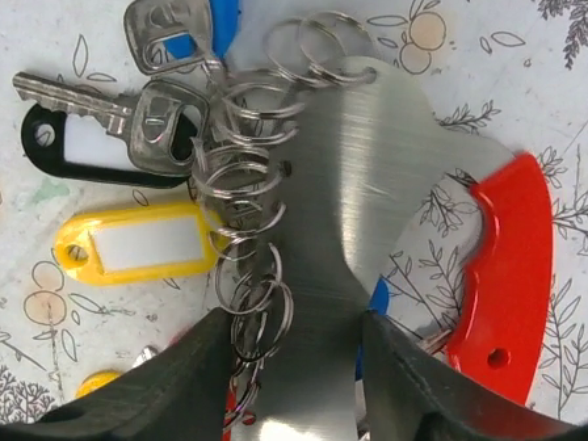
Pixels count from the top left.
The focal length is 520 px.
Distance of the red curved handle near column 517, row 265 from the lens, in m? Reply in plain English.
In this image, the depth of the red curved handle near column 517, row 265 is roughly 0.146 m.
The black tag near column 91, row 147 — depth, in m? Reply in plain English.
Seen from the camera, the black tag near column 91, row 147 lies at a depth of 0.145 m.
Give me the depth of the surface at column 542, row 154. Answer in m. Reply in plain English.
From the viewpoint of this photo, the surface at column 542, row 154 is 0.146 m away.
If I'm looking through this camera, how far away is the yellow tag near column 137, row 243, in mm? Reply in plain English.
Looking through the camera, the yellow tag near column 137, row 243 is about 147 mm away.
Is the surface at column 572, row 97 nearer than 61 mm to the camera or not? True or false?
False
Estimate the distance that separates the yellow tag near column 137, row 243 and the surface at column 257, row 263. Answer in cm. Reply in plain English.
The direct distance between the yellow tag near column 137, row 243 and the surface at column 257, row 263 works out to 3.7 cm.
